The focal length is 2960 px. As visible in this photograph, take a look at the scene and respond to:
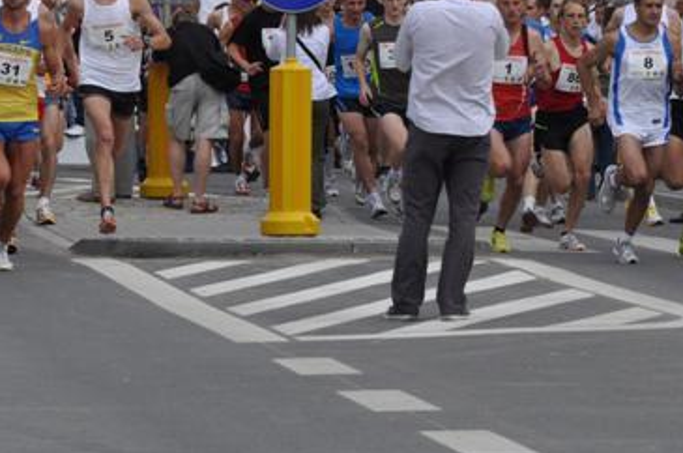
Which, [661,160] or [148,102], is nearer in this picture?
[661,160]

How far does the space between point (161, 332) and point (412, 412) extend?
348cm

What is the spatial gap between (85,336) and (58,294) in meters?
2.31

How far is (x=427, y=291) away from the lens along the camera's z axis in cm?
1734

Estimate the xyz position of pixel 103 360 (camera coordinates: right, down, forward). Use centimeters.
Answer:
(-106, 60, 1319)

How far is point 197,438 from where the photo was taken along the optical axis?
1048 cm

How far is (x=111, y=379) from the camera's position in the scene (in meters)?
12.4

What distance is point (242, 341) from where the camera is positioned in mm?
14245

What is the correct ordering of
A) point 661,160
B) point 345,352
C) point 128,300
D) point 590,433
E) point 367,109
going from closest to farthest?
point 590,433 < point 345,352 < point 128,300 < point 661,160 < point 367,109

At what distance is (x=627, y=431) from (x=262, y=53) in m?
13.9

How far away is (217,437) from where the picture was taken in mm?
10544

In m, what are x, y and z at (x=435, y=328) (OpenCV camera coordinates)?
(0.47, 0.51, 14.94)

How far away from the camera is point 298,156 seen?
65.8 ft

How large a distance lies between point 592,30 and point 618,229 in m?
2.63

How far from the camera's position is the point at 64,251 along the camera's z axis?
65.3 feet

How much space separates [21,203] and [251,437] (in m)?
8.00

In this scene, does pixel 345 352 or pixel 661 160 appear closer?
pixel 345 352

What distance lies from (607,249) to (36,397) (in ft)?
29.4

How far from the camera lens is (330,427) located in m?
10.9

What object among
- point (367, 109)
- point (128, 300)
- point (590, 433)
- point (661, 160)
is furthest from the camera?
point (367, 109)

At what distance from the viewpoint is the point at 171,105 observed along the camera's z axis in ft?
76.9

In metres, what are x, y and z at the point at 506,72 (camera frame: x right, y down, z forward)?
(1.09, -1.02, 19.57)

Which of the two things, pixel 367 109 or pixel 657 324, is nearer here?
pixel 657 324
